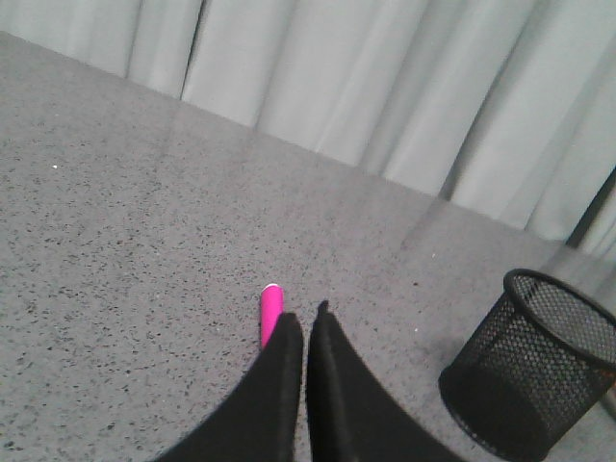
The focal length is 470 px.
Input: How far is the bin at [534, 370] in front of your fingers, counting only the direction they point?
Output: 13.4 cm
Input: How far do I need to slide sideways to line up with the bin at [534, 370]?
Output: right: 13.6 cm
